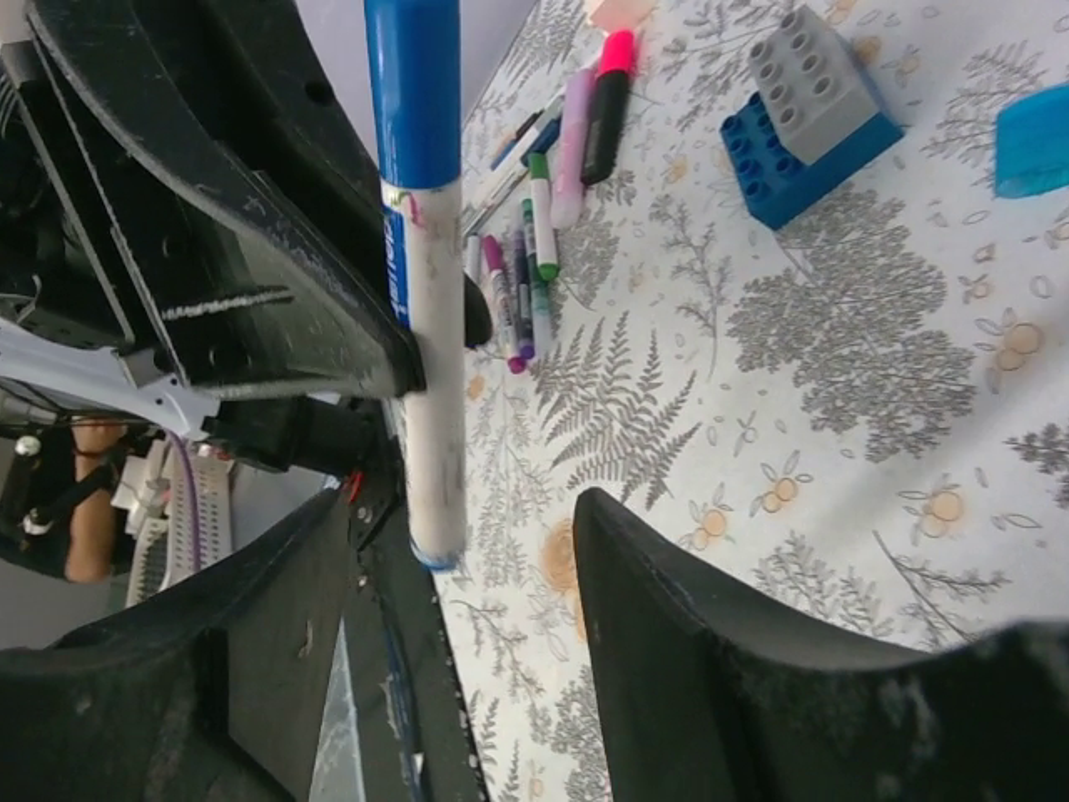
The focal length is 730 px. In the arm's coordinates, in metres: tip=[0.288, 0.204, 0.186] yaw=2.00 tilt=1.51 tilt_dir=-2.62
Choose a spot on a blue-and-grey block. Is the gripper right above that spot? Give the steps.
Blue-and-grey block: pixel (814, 109)
Spot straight below the gripper: (917, 636)
Gap right in the image ~ 0.048 m, after correcting for the viewing angle (in raw pixels, the point is left of the landing spot)
Gap up in the image ~ 0.191 m
Image right, in the arm's axes = (cos(yaw), sin(yaw)) = (cos(2.00), sin(2.00)) = (-0.416, 0.909)
Image up, in the arm's axes = (-sin(yaw), cos(yaw)) = (-0.909, -0.416)
Move = gap right * image right + gap up * image up = 0.048 * (-0.416, 0.909) + 0.191 * (-0.909, -0.416) = (-0.194, -0.036) m
Goal = tip + move = (0.288, 0.204) + (-0.194, -0.036) = (0.094, 0.168) m
Distance to move = sqrt((-0.194)**2 + (-0.036)**2) = 0.197 m
Lined up (within 0.02 m)? 0.197 >= 0.02, so no
